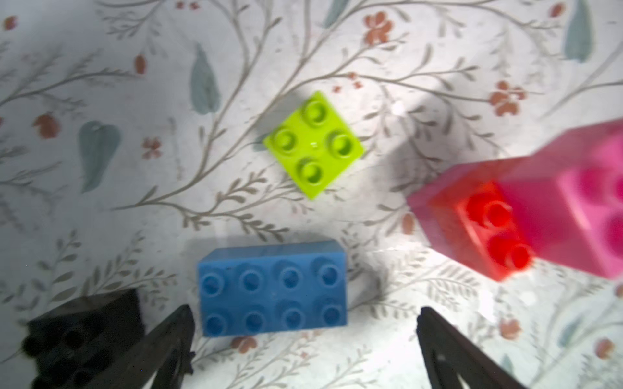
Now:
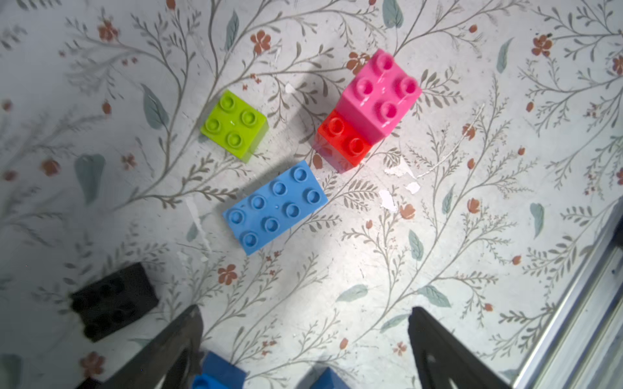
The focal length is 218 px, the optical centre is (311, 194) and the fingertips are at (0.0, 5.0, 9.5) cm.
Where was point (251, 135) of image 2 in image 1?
[337, 171]
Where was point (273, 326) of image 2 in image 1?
out of view
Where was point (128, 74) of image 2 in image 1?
[182, 24]
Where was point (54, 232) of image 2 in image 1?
[34, 215]
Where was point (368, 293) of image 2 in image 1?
out of view
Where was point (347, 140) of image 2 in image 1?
[506, 242]
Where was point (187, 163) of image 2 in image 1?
[230, 173]
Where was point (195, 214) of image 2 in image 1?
[222, 247]
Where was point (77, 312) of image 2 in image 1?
[31, 356]
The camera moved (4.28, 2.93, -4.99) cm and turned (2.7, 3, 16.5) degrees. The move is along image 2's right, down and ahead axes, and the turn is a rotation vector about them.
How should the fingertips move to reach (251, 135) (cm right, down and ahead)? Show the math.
Match in image 1: (337, 171)
Lens distortion: small
With the camera's turn undone = (337, 171) rotated by (-2.7, -3, -16.5) degrees = (319, 177)
Parallax in x = 319 - 251 = 68 px
Pixels from centre = 319 - 311 = 8 px
Depth = (focal length × move right - pixels from centre × move ahead) / parallax = (218 × 4.28 - 8 × (-4.99)) / 68 = (933.04 - (-39.92)) / 68 = 972.96 / 68 = 14.3 cm
Right of the camera ≈ -3.9 cm
Down from the camera ≈ -3.6 cm
Offset = (right, down, depth) - fingertips = (-3.9, -3.6, 14.3) - (0.0, 5.0, 9.5) = (-3.9, -8.6, 4.8) cm
Would closing now pinch that exact spot? no
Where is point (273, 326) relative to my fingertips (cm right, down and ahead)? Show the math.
Match in image 1: out of view, so can't triangulate
Estimated depth ≈ 16.1 cm
Right of the camera ≈ -2.8 cm
Down from the camera ≈ 9.1 cm
Offset = (right, down, depth) - fingertips = (-2.8, 9.1, 16.1) - (0.0, 5.0, 9.5) = (-2.8, 4.1, 6.6) cm
Would closing now pinch that exact spot? no
